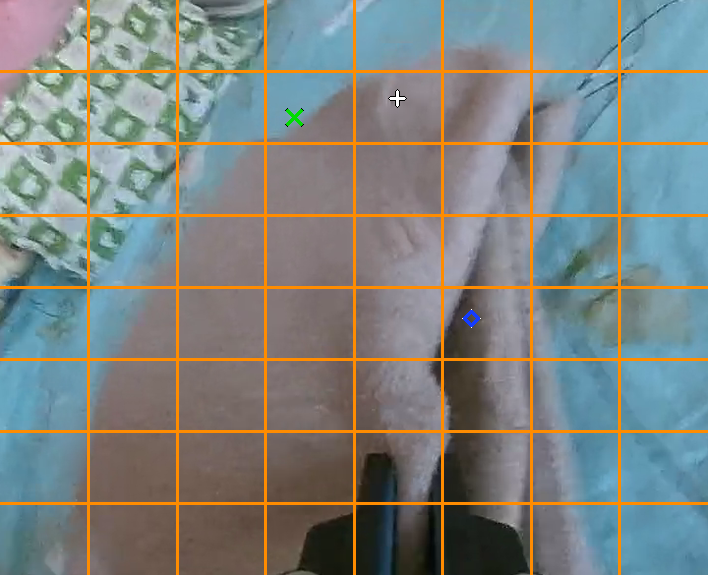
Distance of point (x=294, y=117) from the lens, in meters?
0.518 m.
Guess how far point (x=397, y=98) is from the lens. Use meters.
0.290 m.
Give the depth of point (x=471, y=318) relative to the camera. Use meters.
0.194 m.
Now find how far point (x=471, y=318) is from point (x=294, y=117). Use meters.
0.371 m.
